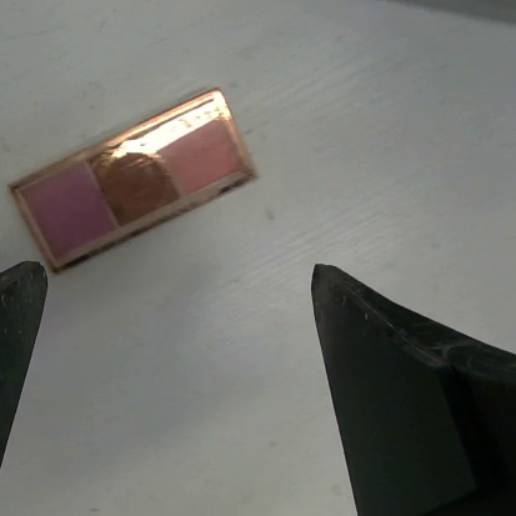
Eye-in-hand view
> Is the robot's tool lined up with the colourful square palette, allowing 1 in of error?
No
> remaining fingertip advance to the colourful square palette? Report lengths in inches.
Around 2.8 in
